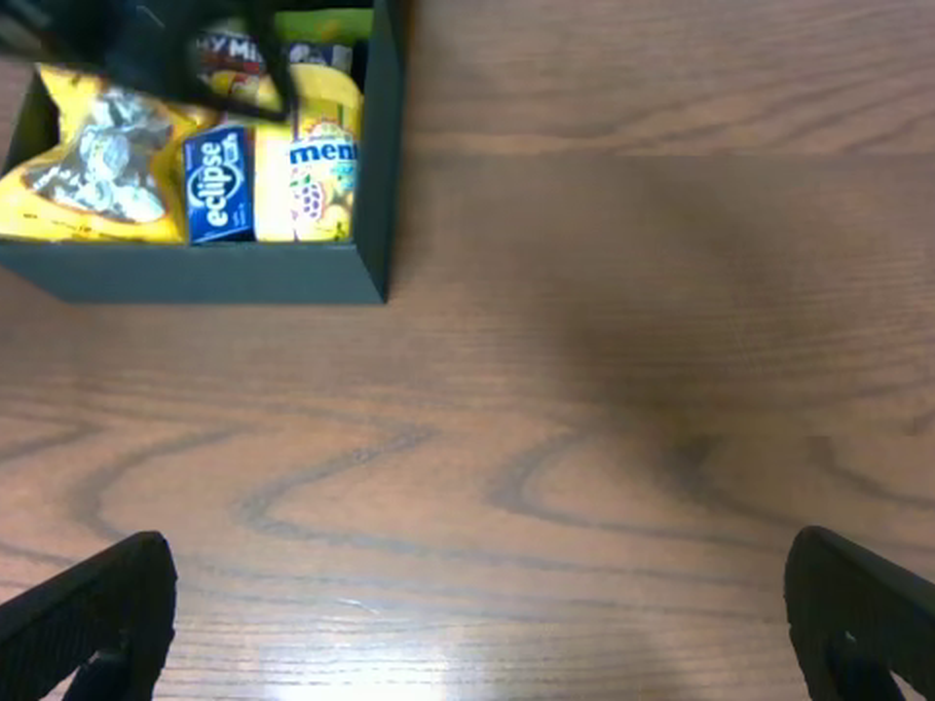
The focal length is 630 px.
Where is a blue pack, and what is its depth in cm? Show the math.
Pixel: (215, 148)
Opposite edges: (186, 185), (250, 182)
Span in the image = sqrt((250 - 186)**2 + (185 - 182)**2) = 64 px
True span ~ 3.6 cm
Distance from the camera = focal length * true span / span in the image = 630 * 3.6 / 64 = 35.4 cm
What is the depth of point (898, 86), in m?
0.41
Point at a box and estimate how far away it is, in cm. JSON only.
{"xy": [119, 273], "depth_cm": 34.7}
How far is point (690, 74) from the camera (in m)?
0.42
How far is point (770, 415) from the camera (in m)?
0.35
